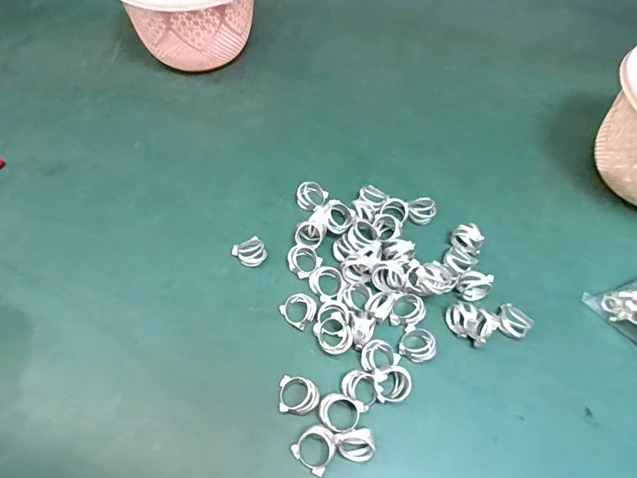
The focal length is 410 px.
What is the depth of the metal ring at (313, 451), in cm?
25.3
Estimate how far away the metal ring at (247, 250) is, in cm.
32.3
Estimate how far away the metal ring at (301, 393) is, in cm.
26.8
